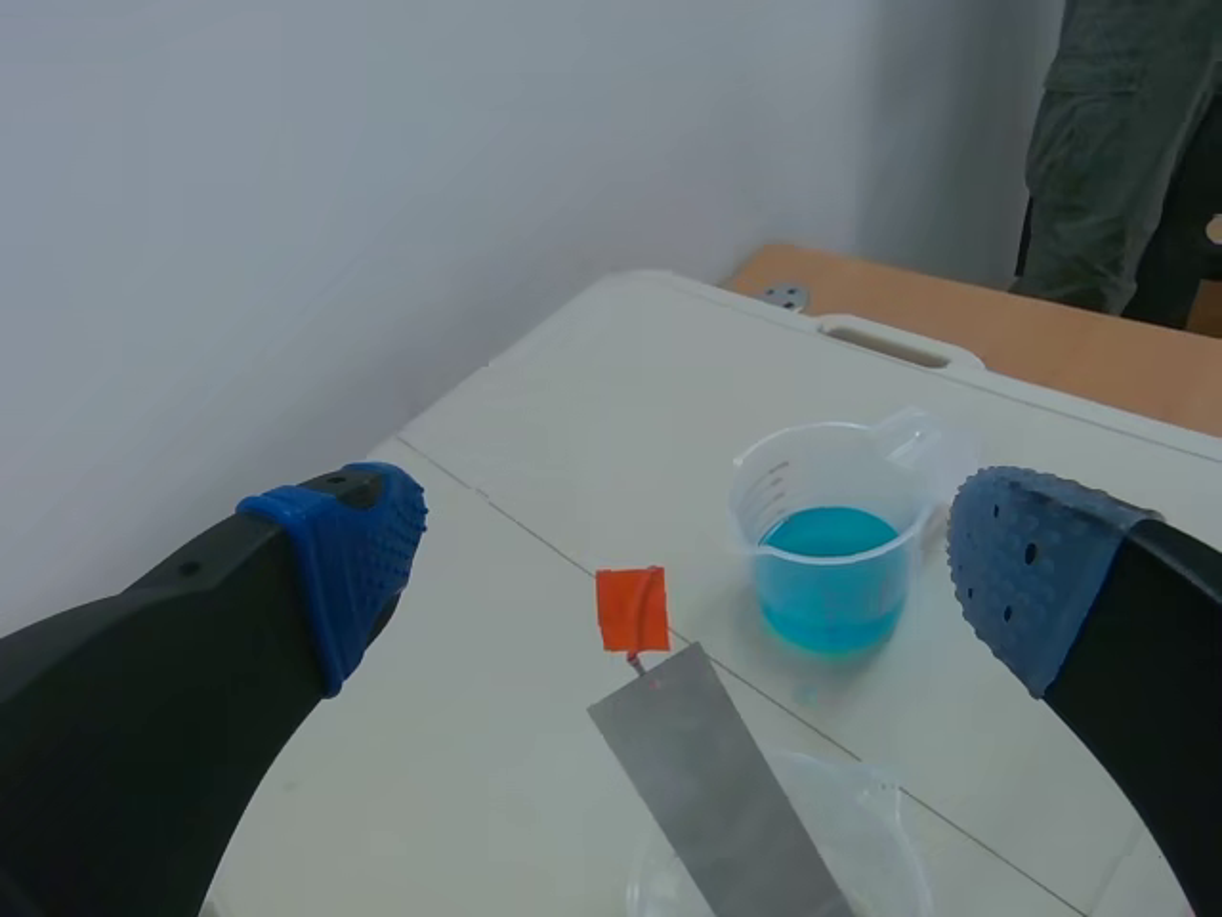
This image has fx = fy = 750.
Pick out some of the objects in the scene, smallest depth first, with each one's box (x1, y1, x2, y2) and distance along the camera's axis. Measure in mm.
1. clear plastic bowl: [626, 751, 934, 917]; 324 mm
2. clear plastic measuring cup: [729, 409, 978, 653]; 409 mm

